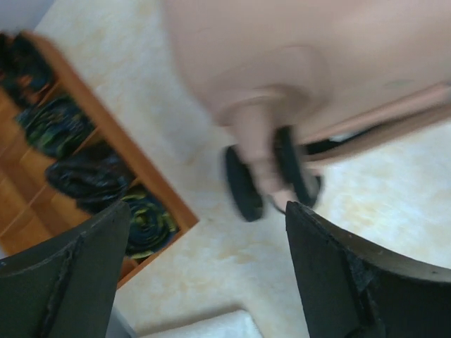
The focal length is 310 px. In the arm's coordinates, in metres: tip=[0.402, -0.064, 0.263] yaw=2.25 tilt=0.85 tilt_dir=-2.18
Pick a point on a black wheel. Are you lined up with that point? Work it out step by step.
Black wheel: at (246, 195)
Where the gripper would land if lowered straight down: (230, 194)
Offset right in the image ~ 0.011 m
Offset up in the image ~ 0.000 m
Image right, in the arm's axes = (cos(yaw), sin(yaw)) = (cos(2.25), sin(2.25)) = (-0.628, 0.778)
Image up, in the arm's axes = (-sin(yaw), cos(yaw)) = (-0.778, -0.628)
Move = offset right * image right + offset up * image up = 0.011 * (-0.628, 0.778) + 0.000 * (-0.778, -0.628) = (-0.007, 0.009) m
Goal = tip + move = (0.402, -0.064) + (-0.007, 0.009) = (0.395, -0.055) m
Distance to move = sqrt((-0.007)**2 + 0.009**2) = 0.011 m
Lined up (within 0.02 m)? 0.011 < 0.02, so yes
